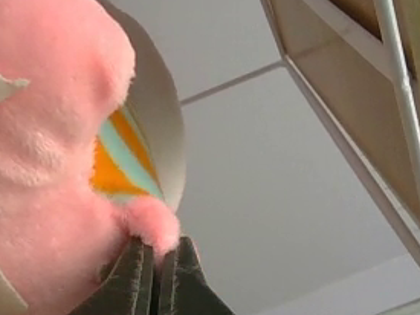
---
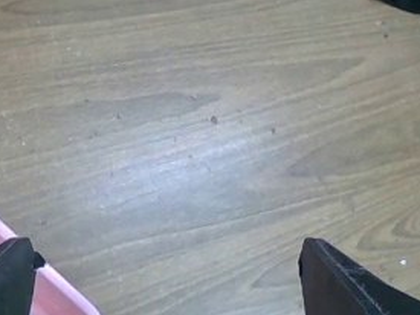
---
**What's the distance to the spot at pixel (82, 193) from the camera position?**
Its depth is about 36.4 cm.

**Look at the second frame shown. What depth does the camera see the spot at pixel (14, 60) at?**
The camera is 36.6 cm from the spot at pixel (14, 60).

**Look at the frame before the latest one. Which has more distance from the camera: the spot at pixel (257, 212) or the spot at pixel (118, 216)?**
It's the spot at pixel (257, 212).

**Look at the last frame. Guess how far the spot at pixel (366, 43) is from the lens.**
48.2 cm, roughly.

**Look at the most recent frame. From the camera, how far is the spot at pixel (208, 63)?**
The spot at pixel (208, 63) sits about 42.0 cm away.

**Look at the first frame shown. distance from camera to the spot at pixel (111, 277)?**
Around 11.4 cm.

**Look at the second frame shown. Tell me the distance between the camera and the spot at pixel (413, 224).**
46.3 cm, roughly.

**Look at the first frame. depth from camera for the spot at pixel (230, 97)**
It's about 54.3 cm away.

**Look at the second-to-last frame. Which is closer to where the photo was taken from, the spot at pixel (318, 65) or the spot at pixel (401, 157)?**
The spot at pixel (401, 157) is closest.

